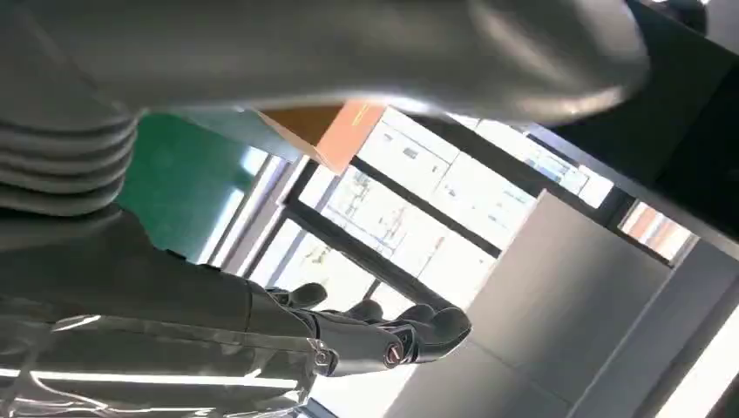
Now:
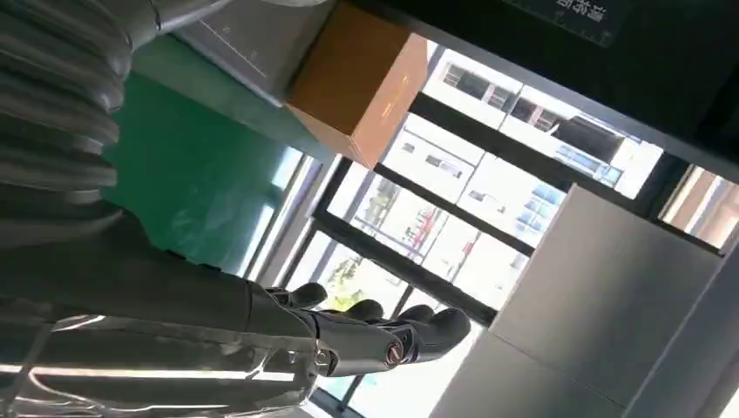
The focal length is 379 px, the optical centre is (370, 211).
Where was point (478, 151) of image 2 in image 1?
[453, 150]
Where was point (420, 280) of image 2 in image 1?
[386, 273]
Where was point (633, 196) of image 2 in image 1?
[596, 205]
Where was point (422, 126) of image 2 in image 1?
[400, 121]
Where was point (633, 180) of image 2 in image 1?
[597, 190]
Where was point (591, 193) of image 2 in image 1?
[558, 200]
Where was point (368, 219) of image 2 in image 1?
[340, 208]
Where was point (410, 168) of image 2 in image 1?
[385, 161]
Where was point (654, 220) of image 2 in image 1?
[615, 230]
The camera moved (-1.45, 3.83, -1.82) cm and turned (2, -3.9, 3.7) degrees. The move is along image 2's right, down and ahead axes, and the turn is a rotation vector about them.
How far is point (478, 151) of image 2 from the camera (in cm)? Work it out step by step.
Match in image 1: (453, 150)
Lens distortion: small
Corrected for the turn = (453, 150) rotated by (-2, 3.9, -3.7) degrees = (476, 156)
Parallax in y = 156 - 151 = 5 px, too small to triangulate
Estimated depth ≈ 276.5 cm
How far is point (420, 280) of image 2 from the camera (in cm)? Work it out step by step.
Match in image 1: (386, 273)
Lens distortion: small
Corrected for the turn = (386, 273) rotated by (-2, 3.9, -3.7) degrees = (417, 285)
Parallax in y = 285 - 280 = 5 px, too small to triangulate
Estimated depth ≈ 287.7 cm
